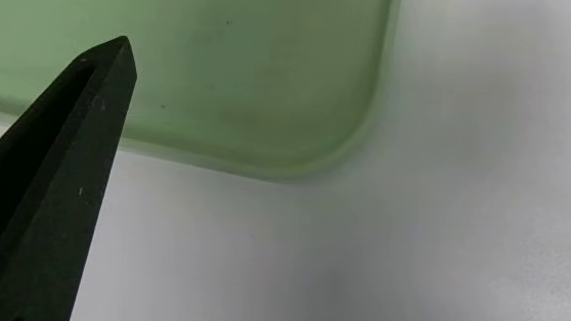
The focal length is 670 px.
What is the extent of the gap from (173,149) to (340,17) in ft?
0.245

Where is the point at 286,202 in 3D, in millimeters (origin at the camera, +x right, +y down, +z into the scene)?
(1, 14, 232)

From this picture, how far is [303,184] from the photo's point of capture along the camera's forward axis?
0.231m

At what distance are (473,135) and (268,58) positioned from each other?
0.075m

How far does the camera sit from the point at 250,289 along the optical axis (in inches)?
9.21

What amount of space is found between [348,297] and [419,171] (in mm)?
48

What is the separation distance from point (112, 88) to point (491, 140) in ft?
0.462

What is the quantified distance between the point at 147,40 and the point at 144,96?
21mm

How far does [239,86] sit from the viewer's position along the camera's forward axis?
9.28 inches

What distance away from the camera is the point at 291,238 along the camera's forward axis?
0.758ft

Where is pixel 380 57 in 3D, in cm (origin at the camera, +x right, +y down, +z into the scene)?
(3.3, -3.5, 22.5)

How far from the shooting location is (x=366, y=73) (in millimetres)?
226

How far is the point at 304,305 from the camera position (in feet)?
0.753

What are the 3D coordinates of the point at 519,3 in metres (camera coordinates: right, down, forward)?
(0.079, -0.053, 0.217)

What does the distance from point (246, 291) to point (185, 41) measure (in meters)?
0.091

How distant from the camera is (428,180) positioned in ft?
0.727

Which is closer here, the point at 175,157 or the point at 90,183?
the point at 90,183

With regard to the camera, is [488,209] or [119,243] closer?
[488,209]

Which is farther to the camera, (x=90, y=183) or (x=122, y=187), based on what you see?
(x=122, y=187)

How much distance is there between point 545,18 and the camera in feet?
0.706

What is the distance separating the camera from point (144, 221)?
0.797 ft

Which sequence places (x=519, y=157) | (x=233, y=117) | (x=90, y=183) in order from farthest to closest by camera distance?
(x=233, y=117), (x=519, y=157), (x=90, y=183)

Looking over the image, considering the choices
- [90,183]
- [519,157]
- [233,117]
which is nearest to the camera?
[90,183]
